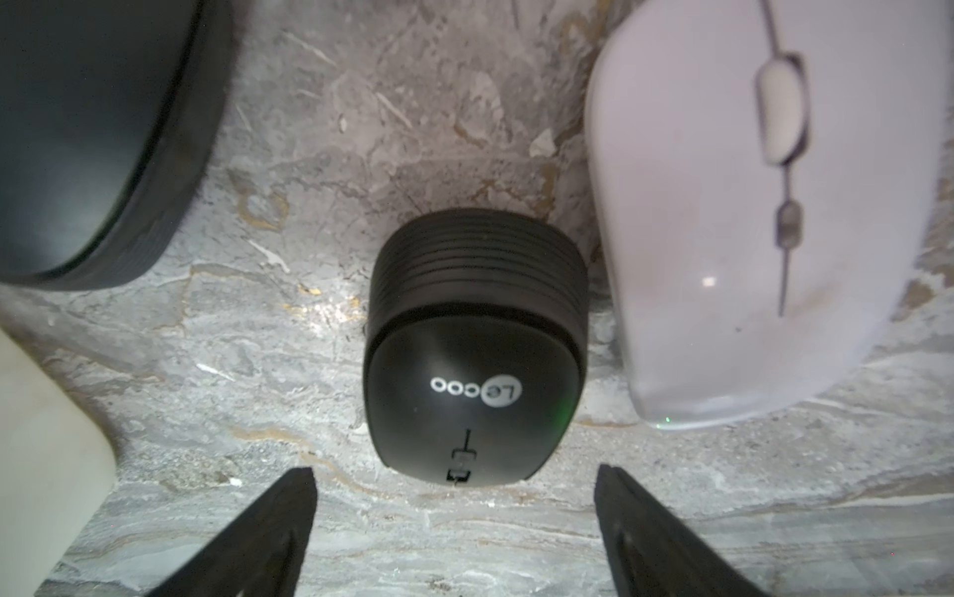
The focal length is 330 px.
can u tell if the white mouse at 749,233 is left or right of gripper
right
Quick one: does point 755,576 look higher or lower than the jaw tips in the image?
lower
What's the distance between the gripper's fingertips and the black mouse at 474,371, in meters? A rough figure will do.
0.04
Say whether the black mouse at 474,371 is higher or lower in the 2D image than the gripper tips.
higher
